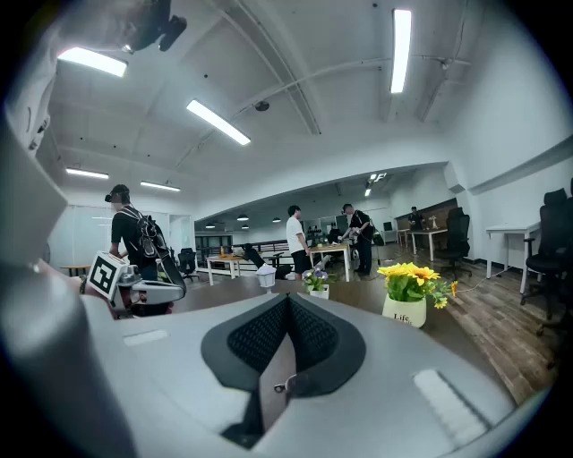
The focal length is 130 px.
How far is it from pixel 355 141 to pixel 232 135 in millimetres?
2502

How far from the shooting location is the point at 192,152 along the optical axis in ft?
9.68

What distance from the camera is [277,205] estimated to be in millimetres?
5372

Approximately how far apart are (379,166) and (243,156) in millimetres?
3510

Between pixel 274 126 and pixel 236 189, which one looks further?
pixel 236 189

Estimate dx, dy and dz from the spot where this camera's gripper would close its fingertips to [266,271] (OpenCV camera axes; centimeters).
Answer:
(-7.4, 11.4, 37.2)

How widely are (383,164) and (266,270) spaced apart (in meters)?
3.01

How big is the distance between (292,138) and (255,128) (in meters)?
0.98

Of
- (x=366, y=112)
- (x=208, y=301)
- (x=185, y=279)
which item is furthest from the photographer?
(x=185, y=279)

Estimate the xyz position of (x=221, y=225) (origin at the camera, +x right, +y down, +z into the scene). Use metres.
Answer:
(-2.931, -0.025, 5.548)

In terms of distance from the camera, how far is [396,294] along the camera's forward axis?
0.924ft

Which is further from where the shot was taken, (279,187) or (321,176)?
(279,187)

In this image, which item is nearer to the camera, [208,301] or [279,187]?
[208,301]

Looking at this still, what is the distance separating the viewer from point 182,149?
2.77 meters

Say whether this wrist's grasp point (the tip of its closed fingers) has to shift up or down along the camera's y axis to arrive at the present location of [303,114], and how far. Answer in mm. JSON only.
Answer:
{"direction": "up", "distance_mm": 2340}

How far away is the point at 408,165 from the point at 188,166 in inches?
229.93

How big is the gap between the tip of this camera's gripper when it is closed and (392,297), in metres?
0.38

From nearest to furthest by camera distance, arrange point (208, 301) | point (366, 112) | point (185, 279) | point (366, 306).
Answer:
1. point (366, 306)
2. point (208, 301)
3. point (366, 112)
4. point (185, 279)

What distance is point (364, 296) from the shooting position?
0.48 metres

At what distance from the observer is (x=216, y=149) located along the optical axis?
311.4 centimetres

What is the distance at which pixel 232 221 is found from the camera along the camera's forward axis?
571.2 centimetres

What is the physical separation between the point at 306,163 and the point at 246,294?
3074 millimetres

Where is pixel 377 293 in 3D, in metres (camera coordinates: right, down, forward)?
(0.376, 0.286, 0.474)

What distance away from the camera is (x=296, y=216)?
2508 mm

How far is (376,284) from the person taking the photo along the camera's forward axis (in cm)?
57.0

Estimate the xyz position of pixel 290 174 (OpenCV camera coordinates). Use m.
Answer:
(0.052, -1.283, 3.217)

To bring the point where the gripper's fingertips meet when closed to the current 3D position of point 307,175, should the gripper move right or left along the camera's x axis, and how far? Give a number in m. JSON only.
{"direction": "right", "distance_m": 0.455}
